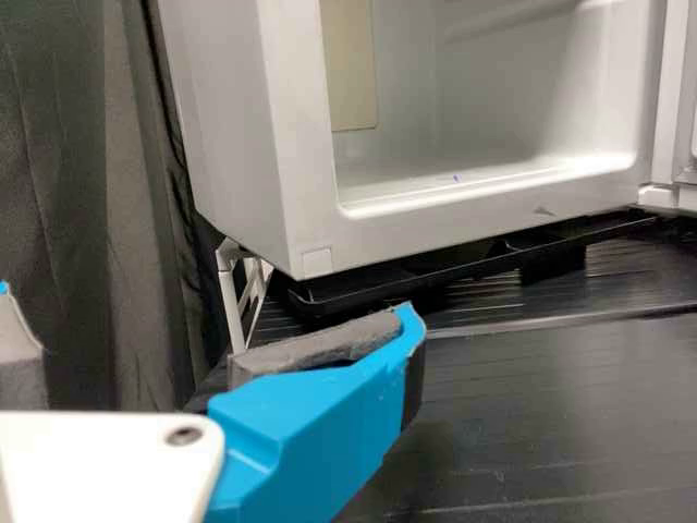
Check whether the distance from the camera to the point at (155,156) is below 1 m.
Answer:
yes
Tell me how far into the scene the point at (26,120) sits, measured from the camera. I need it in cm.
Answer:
It's roughly 65.8 cm from the lens.
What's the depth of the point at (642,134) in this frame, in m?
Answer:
0.392 m, roughly.
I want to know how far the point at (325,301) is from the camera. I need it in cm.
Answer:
Maybe 28.5 cm.
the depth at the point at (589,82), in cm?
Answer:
41.9 cm.
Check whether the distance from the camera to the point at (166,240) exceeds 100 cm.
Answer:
no
